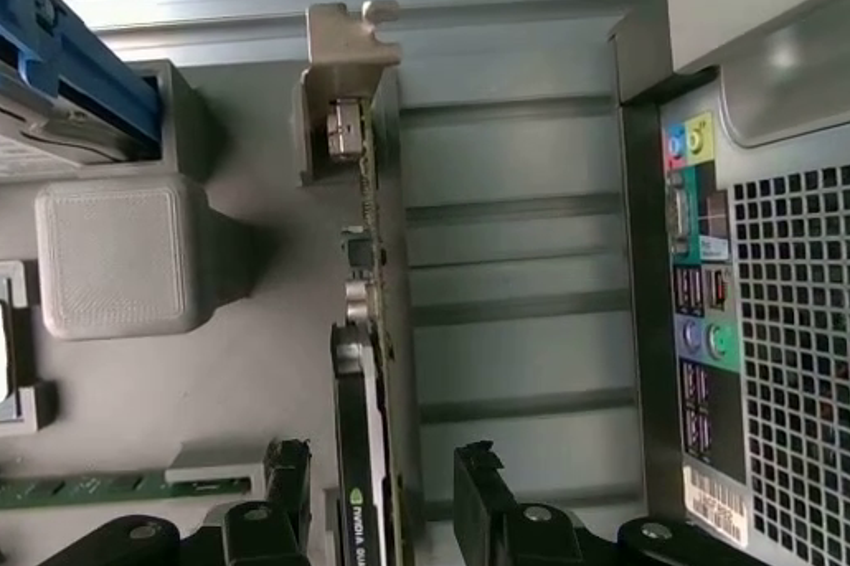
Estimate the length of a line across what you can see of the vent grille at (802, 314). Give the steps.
Physical span ≈ 11.1 cm
Edges: (802, 170), (802, 558)
Span in pixels = 558 - 170 = 388 px
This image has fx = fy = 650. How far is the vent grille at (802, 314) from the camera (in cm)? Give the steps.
Distance = focal length × physical span / span in pixels = 650 × 11.1 / 388 = 18.6 cm
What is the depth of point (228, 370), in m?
0.254
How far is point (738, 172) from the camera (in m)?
0.201
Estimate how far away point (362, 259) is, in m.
0.181
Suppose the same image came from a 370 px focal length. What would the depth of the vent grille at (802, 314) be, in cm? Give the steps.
Distance = focal length × physical span / span in pixels = 370 × 11.1 / 388 = 10.6 cm
